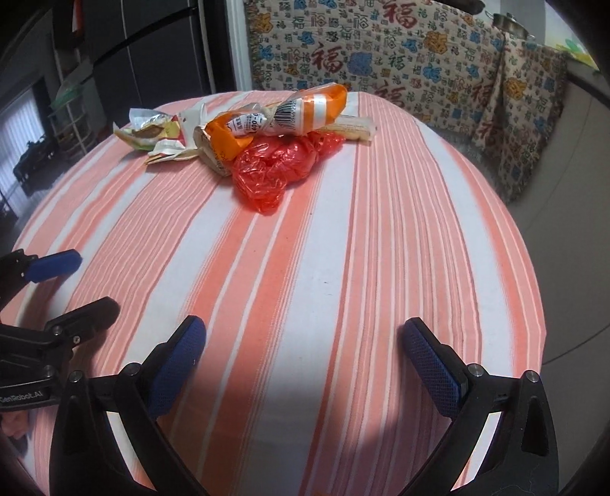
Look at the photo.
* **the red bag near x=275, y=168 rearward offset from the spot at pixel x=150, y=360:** 8.7 cm.
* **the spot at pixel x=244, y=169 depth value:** 15.0 cm.
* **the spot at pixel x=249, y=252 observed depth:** 13.6 cm.
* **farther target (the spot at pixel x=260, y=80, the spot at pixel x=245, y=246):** The spot at pixel x=260, y=80.
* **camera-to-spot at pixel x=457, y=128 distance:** 69.1 cm.
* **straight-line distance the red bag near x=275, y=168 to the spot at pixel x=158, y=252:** 9.8 cm.
